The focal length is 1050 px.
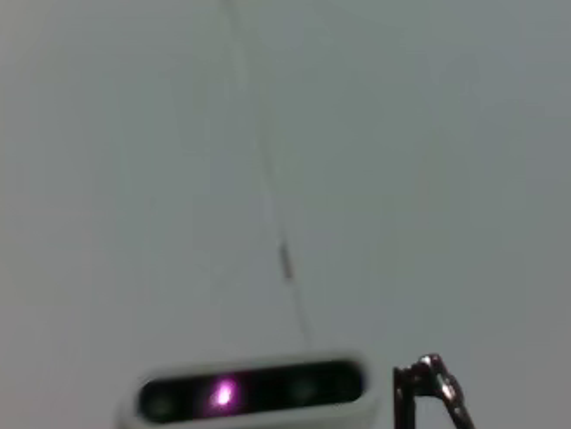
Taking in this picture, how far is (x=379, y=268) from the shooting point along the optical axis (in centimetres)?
79.8

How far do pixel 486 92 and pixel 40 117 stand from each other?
338mm

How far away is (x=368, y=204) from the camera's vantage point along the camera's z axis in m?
0.798

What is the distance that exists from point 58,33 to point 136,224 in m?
0.152

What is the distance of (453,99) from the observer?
0.805 m

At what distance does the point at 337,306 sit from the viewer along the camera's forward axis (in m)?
0.795

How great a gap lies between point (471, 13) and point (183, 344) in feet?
1.100

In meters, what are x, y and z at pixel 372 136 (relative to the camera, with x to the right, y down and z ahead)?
(0.066, -0.060, 0.799)

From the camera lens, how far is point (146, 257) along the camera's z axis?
78.1cm

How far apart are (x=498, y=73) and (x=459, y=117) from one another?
4.7cm

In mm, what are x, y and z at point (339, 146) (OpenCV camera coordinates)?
(41, -52, 796)

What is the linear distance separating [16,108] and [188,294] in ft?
0.607

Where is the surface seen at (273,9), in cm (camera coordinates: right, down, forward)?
(-0.9, -15.5, 79.1)

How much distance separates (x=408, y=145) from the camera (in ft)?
2.630

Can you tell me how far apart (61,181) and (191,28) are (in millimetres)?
148

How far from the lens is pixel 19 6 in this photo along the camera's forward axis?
2.535 feet

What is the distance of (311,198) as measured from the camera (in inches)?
31.26

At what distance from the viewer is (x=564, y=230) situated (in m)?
0.813
